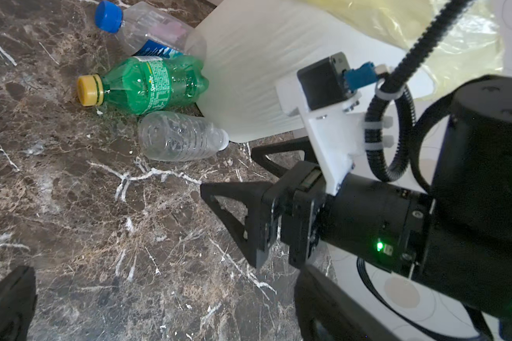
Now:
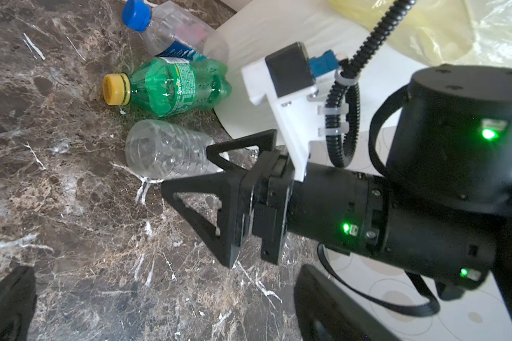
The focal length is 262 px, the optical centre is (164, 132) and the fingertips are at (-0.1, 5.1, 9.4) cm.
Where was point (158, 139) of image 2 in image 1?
[138, 137]
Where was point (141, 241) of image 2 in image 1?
[122, 237]
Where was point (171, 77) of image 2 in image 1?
[144, 75]
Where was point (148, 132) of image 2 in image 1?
[127, 131]
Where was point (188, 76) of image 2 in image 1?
[161, 72]
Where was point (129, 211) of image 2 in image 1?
[109, 208]
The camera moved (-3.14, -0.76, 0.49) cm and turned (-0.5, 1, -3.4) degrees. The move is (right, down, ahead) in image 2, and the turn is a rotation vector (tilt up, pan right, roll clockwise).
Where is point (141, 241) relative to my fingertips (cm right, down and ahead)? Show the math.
Same point in image 1: (122, 237)
Lens distortion: small
Without the rotation = (122, 237) rotated by (0.5, -1, 3.4) degrees = (111, 232)
Disparity in x = 111 − 141 = -30 px
Pixels from centre = 111 − 164 = -53 px
Depth = (focal length × move right − pixels from centre × move ahead) / disparity = (262 × (-3.14) − (-53) × 0.49) / (-30) = (-822.68 − (-25.97)) / (-30) = -796.71 / (-30) = 26.6 cm
Right of the camera ≈ -2.3 cm
Down from the camera ≈ 10.4 cm
From the fingertips = (right, down, depth) − fingertips = (-2.3, 10.4, 26.6) − (-0.1, 5.1, 9.4) = (-2.2, 5.3, 17.2) cm
Is that point where the fingertips would close? no
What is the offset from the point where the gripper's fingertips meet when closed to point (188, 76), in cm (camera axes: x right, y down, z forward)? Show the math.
Same point in image 1: (161, 72)
Lens distortion: small
Without the rotation = (161, 72) rotated by (0.5, -1, 3.4) degrees = (160, 69)
Disparity in x = 160 − 188 = -28 px
Pixels from centre = 160 − 164 = -4 px
Depth = (focal length × move right − pixels from centre × move ahead) / disparity = (262 × (-3.14) − (-4) × 0.49) / (-28) = (-822.68 − (-1.96)) / (-28) = -820.72 / (-28) = 29.3 cm
Right of the camera ≈ 2.7 cm
Down from the camera ≈ -5.9 cm
From the fingertips = (right, down, depth) − fingertips = (2.7, -5.9, 29.3) − (-0.1, 5.1, 9.4) = (2.8, -11.0, 19.9) cm
Is that point where the fingertips would close? no
